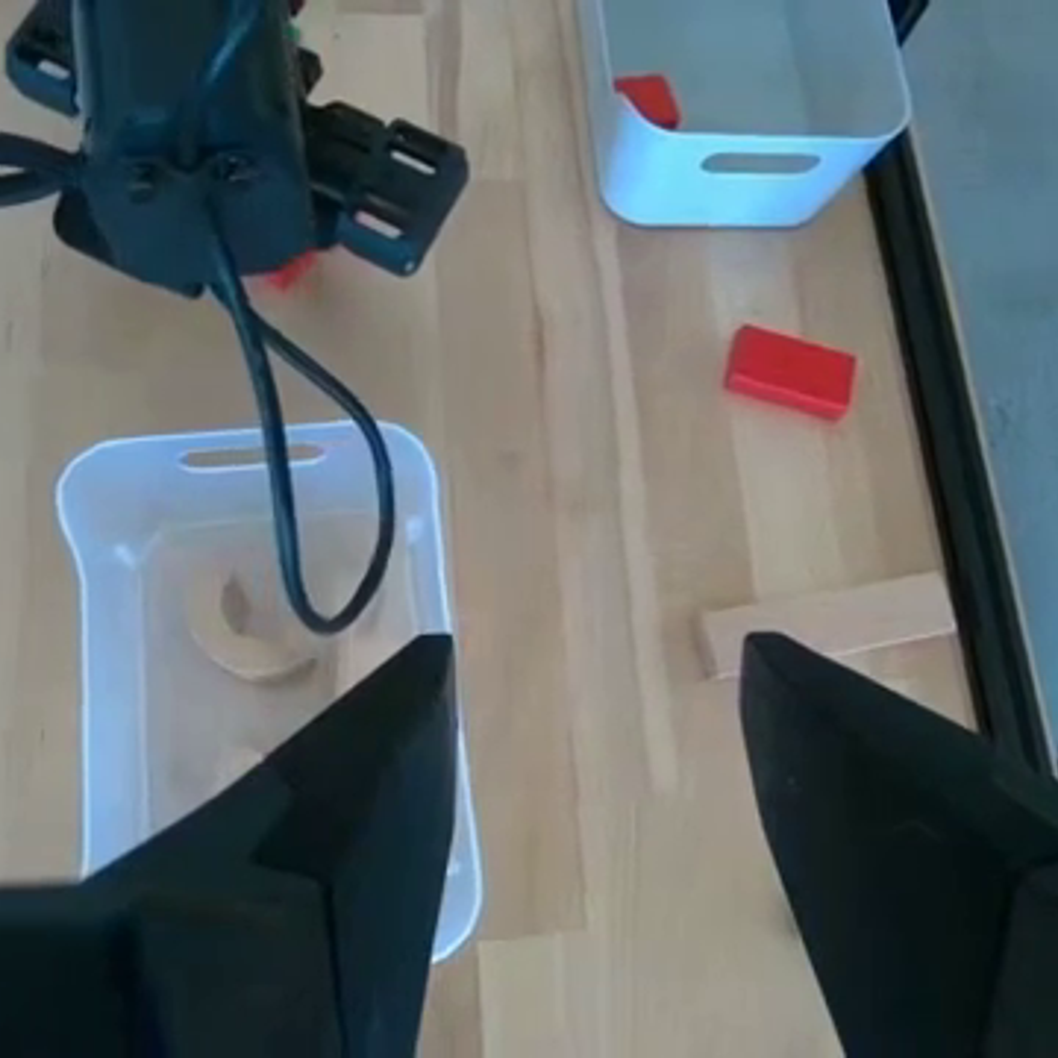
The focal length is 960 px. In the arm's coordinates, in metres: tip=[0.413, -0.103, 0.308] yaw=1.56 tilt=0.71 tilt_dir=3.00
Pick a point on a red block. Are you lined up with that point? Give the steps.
Red block: pixel (794, 371)
Where the gripper would land if it went straight down: (454, 817)
Gap right in the image ≈ 0.164 m
Gap up in the image ≈ 0.213 m
Image right, in the arm's axes = (cos(yaw), sin(yaw)) = (cos(1.56), sin(1.56)) = (0.011, 1.000)
Image up, in the arm's axes = (-sin(yaw), cos(yaw)) = (-1.000, 0.011)
Move = gap right × image right + gap up × image up = 0.164 × (0.011, 1.000) + 0.213 × (-1.000, 0.011) = (-0.211, 0.166) m
Target = tip + move = (0.413, -0.103) + (-0.211, 0.166) = (0.202, 0.063) m
Length of the move = √((-0.211)² + 0.166²) = 0.268 m
Lined up (within 0.02 m)? 0.268 ≥ 0.02, so no
